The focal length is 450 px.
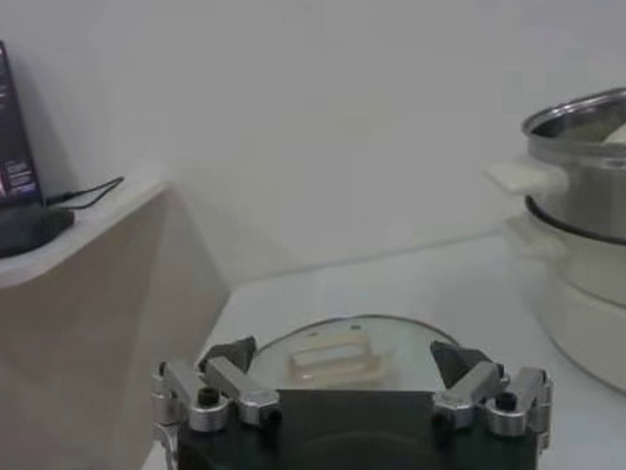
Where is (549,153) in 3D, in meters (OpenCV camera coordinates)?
(0.189, -0.065, 0.352)

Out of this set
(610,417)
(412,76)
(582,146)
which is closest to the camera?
(582,146)

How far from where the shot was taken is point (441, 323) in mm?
540

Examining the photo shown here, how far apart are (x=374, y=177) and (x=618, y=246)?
0.431m

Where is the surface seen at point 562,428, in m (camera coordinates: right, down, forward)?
(0.206, 0.159, 0.362)

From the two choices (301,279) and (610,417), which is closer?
(610,417)

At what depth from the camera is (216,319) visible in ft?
2.724

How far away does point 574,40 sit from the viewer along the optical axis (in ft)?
2.027

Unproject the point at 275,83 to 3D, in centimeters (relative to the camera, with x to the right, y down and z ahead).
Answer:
(-5.6, -22.8, 68.3)

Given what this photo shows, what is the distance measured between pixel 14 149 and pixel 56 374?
17.92 inches

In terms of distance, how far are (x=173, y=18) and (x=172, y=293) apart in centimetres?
45.2

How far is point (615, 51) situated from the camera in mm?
616

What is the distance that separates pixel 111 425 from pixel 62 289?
0.309 m

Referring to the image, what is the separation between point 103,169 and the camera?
75.8cm

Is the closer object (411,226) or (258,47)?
(258,47)

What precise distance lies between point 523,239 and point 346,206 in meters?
0.367

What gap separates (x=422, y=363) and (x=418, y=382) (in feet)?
0.094

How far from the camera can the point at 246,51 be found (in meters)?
0.672

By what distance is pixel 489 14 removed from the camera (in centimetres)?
61.9

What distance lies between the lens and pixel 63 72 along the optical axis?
2.334 ft

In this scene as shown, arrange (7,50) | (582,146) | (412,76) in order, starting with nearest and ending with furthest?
(582,146)
(412,76)
(7,50)

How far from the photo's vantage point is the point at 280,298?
700 millimetres

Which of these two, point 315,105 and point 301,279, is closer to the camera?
point 315,105
